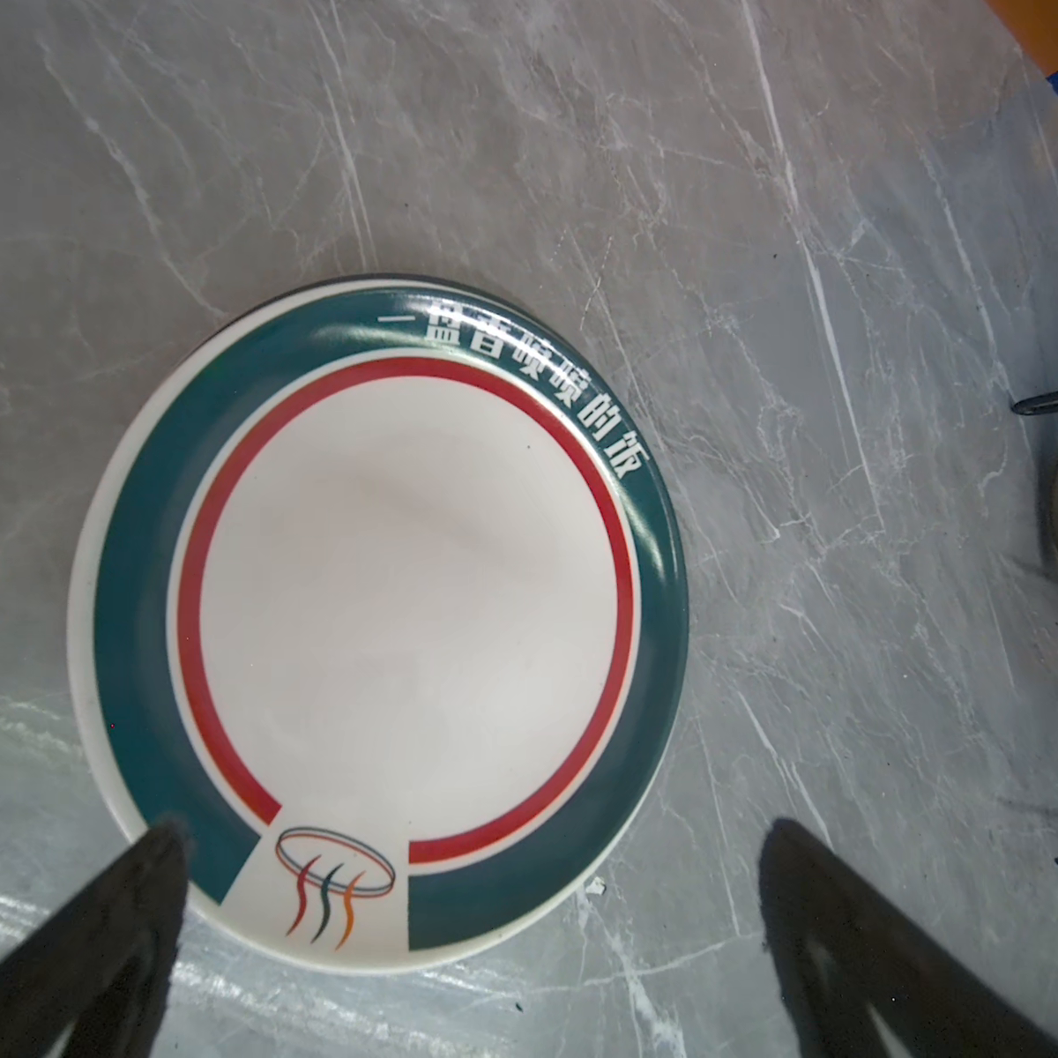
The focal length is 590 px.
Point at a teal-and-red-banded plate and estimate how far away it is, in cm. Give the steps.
Location: (376, 597)
Edge pixels: (160, 387), (600, 860)
Apparent size = √((600 − 160)² + (860 − 387)²) = 646 px
Physical size ≈ 17.3 cm
Depth = focal length × physical size ÷ apparent size = 590 × 17.3 ÷ 646 = 15.8 cm
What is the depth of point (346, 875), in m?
0.158
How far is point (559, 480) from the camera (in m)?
0.191
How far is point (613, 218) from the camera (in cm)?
23.7
